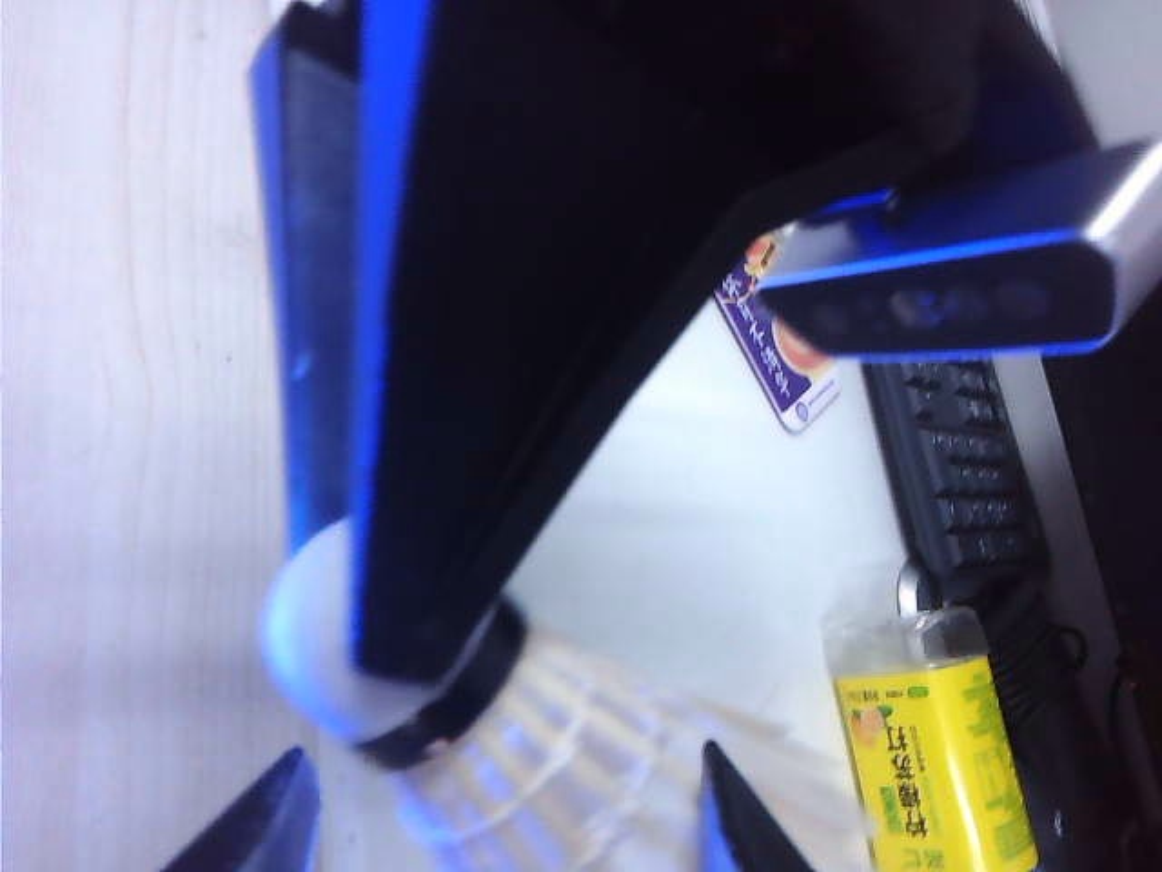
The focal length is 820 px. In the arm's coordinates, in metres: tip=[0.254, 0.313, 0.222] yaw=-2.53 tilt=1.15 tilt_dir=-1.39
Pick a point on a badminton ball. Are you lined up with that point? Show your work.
Badminton ball: at (574, 772)
Where the gripper would land if lowered vertically: (514, 754)
Offset right in the picture ≈ 0.007 m
Offset up in the picture ≈ -0.002 m
Picture right, in the arm's axes = (cos(yaw), sin(yaw)) = (cos(-2.53), sin(-2.53)) = (-0.819, -0.574)
Picture up, in the arm's axes = (-sin(yaw), cos(yaw)) = (0.574, -0.819)
Move = offset right * picture right + offset up * picture up = 0.007 * (-0.819, -0.574) + (-0.002) * (0.574, -0.819) = (-0.007, -0.002) m
Goal = tip + move = (0.254, 0.313) + (-0.007, -0.002) = (0.247, 0.311) m
Distance to move = sqrt((-0.007)^2 + (-0.002)^2) = 0.007 m
Lined up (within 0.02 m)? 0.007 < 0.02, so yes
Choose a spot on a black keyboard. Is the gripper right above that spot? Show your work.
Black keyboard: at (966, 507)
Where the gripper would land if lowered vertically: (514, 754)
Offset right in the picture ≈ 0.376 m
Offset up in the picture ≈ 0.149 m
Picture right, in the arm's axes = (cos(yaw), sin(yaw)) = (cos(-2.53), sin(-2.53)) = (-0.819, -0.574)
Picture up, in the arm's axes = (-sin(yaw), cos(yaw)) = (0.574, -0.819)
Move = offset right * picture right + offset up * picture up = 0.376 * (-0.819, -0.574) + 0.149 * (0.574, -0.819) = (-0.222, -0.338) m
Goal = tip + move = (0.254, 0.313) + (-0.222, -0.338) = (0.032, -0.025) m
Distance to move = sqrt((-0.222)^2 + (-0.338)^2) = 0.404 m
Lined up (within 0.02 m)? 0.404 >= 0.02, so no
